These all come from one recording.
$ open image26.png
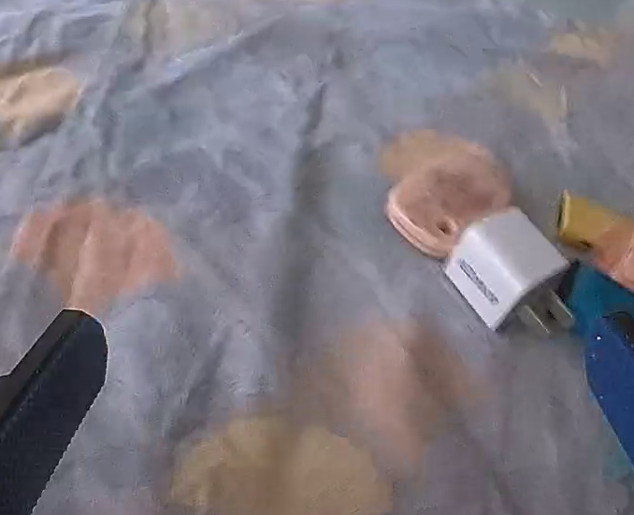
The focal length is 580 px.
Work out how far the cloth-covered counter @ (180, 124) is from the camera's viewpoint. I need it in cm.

21.3

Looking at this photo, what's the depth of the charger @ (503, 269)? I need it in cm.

17.3

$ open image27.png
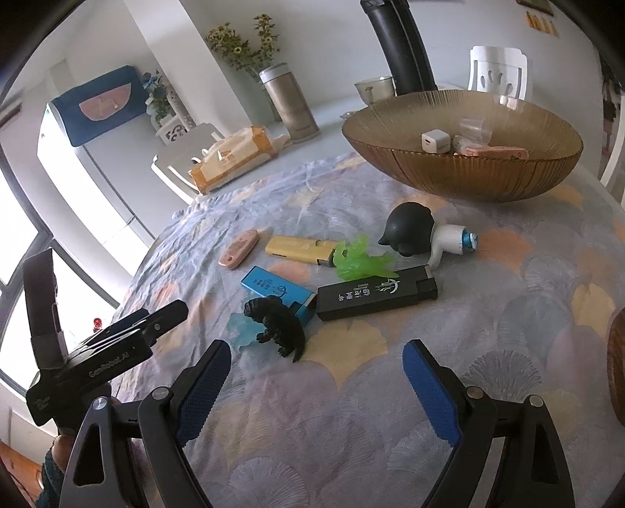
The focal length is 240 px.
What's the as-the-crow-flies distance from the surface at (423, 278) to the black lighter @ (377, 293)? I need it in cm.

3.2

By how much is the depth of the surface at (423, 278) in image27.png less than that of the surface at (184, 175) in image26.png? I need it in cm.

5.5

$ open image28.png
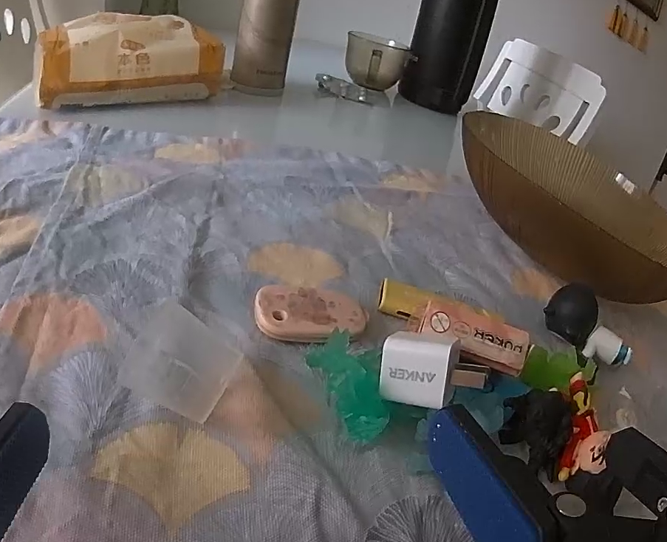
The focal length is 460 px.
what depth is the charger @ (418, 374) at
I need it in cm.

17.7

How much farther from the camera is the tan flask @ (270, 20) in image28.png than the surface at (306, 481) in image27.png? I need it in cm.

37.9

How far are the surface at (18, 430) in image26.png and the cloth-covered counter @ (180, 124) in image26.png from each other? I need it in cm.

15.6

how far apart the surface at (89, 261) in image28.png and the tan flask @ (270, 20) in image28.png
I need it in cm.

39.9

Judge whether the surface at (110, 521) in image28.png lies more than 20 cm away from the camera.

no

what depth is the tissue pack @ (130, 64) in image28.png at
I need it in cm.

38.4

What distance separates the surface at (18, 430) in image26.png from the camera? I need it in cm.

7.8

